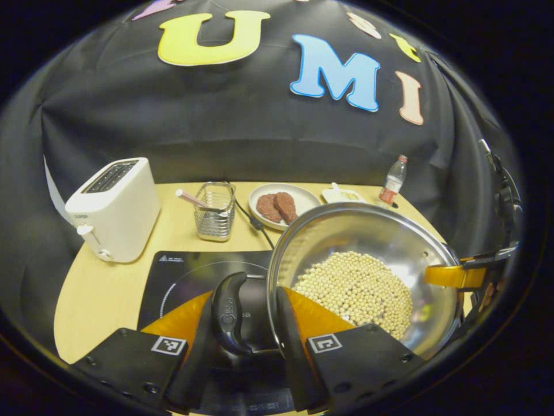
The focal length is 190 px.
Q: Tell me which of the pot @ (x=365, y=271) and the spot at pixel (x=264, y=187) sits nearer to the lens.
A: pot @ (x=365, y=271)
Q: What's the distance from my viewpoint to the spot at pixel (x=244, y=266)? Use centimetres. No need to be exact. Just the number.
A: 32
Q: Say which is nearer to the lens: the spot at pixel (x=268, y=193) or the spot at pixel (x=359, y=221).
A: spot at pixel (x=359, y=221)
Q: camera to the spot at pixel (x=292, y=186) distance pls
Use centimetres. No need to be exact. Just the number.
A: 63
Q: Distance of the spot at pixel (x=270, y=181) from the lens? Use centimetres. No need to be exact. Just the number.
A: 69
